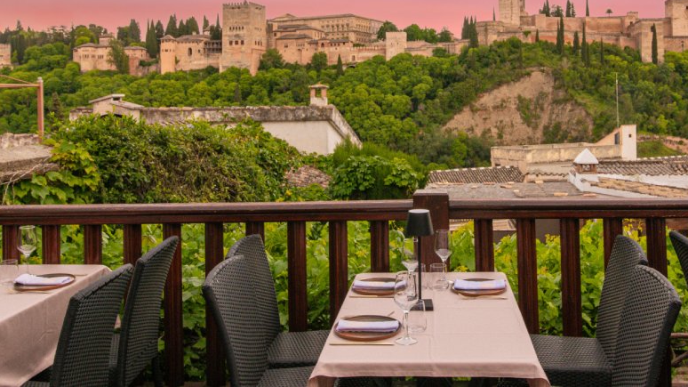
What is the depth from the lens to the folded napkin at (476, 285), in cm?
240.0
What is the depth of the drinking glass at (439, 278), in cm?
234.6
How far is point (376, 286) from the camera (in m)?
2.391
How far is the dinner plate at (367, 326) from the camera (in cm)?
192.2
